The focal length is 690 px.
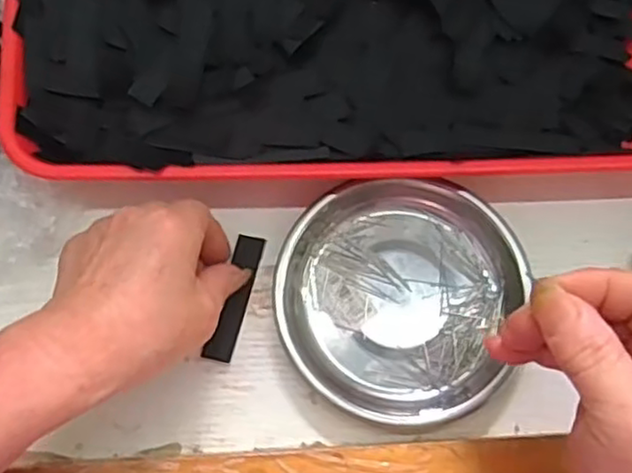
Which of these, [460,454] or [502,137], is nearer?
[460,454]

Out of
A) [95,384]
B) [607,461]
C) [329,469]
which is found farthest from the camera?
[329,469]

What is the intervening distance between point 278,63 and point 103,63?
9.4 cm

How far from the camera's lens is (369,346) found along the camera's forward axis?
0.366 m

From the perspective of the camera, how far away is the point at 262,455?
323 mm

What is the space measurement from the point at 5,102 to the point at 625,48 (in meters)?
0.344

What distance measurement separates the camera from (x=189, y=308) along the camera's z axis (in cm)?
30.1

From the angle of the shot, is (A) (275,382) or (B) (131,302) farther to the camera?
(A) (275,382)

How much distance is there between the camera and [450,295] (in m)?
0.374

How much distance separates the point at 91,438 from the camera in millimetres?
348

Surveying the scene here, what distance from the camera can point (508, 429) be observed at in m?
0.360

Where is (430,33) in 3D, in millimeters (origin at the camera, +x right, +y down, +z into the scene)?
(63, -111, 382)

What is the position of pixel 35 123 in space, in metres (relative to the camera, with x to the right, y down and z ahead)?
(-0.146, -0.059, 0.358)

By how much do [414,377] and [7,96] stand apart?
256mm

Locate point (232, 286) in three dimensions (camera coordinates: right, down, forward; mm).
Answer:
(-43, 25, 350)

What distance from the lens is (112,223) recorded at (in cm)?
30.8

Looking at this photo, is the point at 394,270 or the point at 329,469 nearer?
the point at 329,469

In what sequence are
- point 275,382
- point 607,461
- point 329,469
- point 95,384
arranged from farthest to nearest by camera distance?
1. point 275,382
2. point 329,469
3. point 95,384
4. point 607,461

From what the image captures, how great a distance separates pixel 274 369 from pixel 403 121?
0.495 ft

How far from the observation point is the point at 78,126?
362 mm

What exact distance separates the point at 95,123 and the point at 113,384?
0.152 metres

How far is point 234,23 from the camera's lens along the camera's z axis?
1.245ft

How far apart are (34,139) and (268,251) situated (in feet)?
0.443
